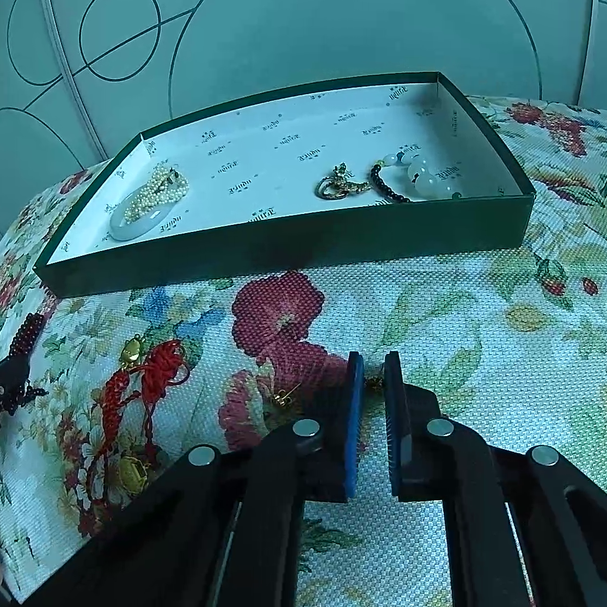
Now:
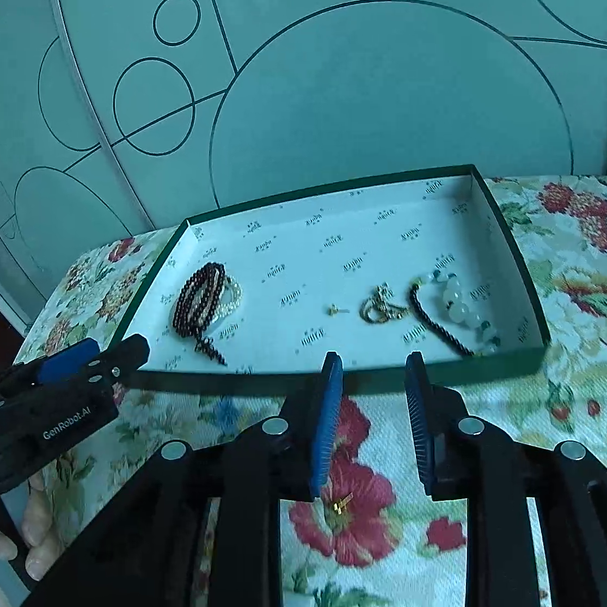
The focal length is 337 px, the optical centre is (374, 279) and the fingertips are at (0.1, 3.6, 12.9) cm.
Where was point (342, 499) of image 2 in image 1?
[287, 391]
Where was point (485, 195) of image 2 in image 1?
[452, 94]
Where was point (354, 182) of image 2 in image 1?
[315, 86]
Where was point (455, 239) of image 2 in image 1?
[420, 134]
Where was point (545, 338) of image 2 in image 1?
[528, 192]
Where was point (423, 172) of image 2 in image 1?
[387, 77]
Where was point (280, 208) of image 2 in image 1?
[236, 114]
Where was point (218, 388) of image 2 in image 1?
[149, 279]
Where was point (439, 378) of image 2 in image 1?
[405, 240]
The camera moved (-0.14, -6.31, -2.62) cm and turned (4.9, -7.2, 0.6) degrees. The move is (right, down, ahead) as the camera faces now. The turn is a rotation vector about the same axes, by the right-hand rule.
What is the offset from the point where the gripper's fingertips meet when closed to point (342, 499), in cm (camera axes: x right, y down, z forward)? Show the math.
In image 1: (287, 391)
Lens distortion: too large to triangulate
Estimated depth ≈ 15.4 cm
Right of the camera ≈ -1.7 cm
Down from the camera ≈ 12.0 cm
From the fingertips = (right, down, depth) - fingertips = (-1.7, 12.0, 15.4) - (0.1, 3.6, 12.9) = (-1.8, 8.4, 2.5) cm
Between the fingers? no
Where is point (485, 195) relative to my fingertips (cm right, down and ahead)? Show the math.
In image 1: (452, 94)
Lens distortion: too large to triangulate
Estimated depth ≈ 27.8 cm
Right of the camera ≈ 9.8 cm
Down from the camera ≈ -7.5 cm
From the fingertips = (right, down, depth) - fingertips = (9.8, -7.5, 27.8) - (0.1, 3.6, 12.9) = (9.7, -11.1, 14.9) cm
Between the fingers? no
